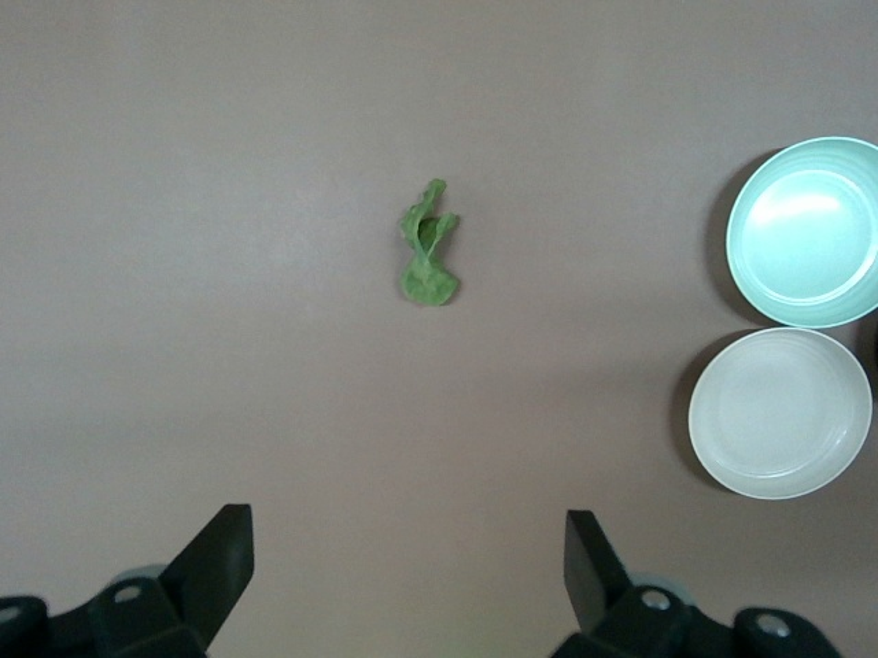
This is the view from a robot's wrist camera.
Distance between end-effector fingertips and the crinkled green lettuce? Answer: 419 mm.
